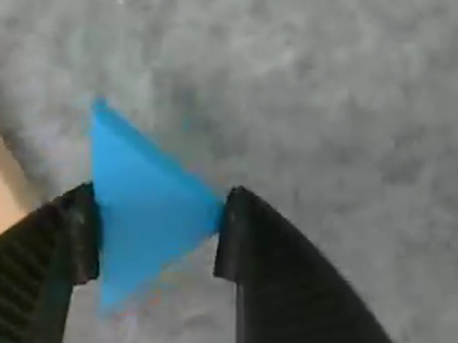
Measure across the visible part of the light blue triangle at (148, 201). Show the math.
Actual size: about 2.6 cm
Endpoints: (99, 205), (222, 196)
Size in pixels = sqrt((222 - 99)^2 + (205 - 196)^2) = 123 px
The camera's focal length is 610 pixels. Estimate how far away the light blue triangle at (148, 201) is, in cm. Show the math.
Depth = focal length * actual size / size in pixels = 610 * 2.6 / 123 = 12.9 cm
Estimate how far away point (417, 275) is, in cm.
14.8
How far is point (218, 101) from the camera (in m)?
0.13
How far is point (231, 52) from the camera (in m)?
0.12
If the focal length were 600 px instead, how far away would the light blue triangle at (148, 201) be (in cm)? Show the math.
Depth = focal length * actual size / size in pixels = 600 * 2.6 / 123 = 12.7 cm
